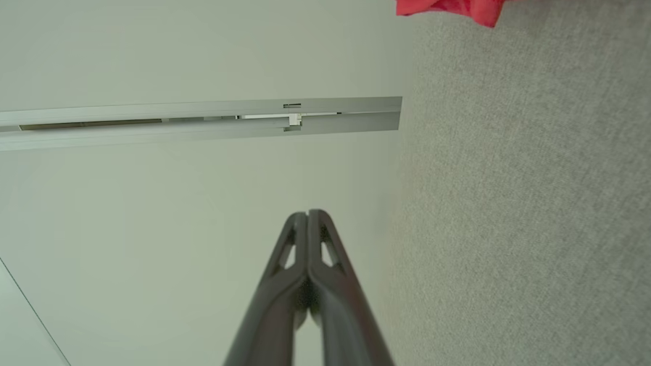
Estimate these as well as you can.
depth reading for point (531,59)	191 millimeters.
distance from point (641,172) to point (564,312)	76 millimeters.
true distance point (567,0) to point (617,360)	156 millimeters.
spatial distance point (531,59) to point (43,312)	1256 millimeters.
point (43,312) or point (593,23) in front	Point (593,23).
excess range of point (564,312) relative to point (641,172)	39 millimeters.
